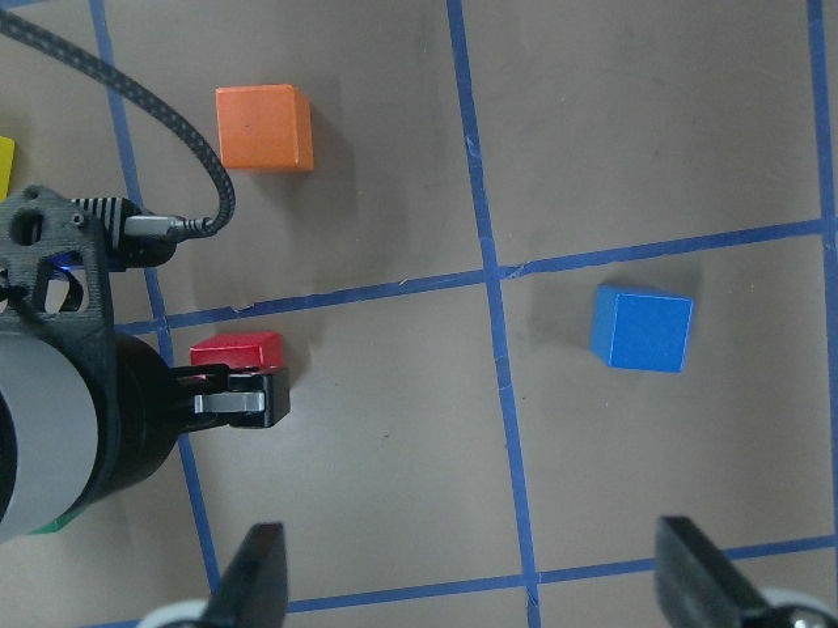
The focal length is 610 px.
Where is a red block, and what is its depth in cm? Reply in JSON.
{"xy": [257, 349], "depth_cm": 40.7}
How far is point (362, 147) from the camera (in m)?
0.426
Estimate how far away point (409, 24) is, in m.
0.412
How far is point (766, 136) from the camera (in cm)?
41.8
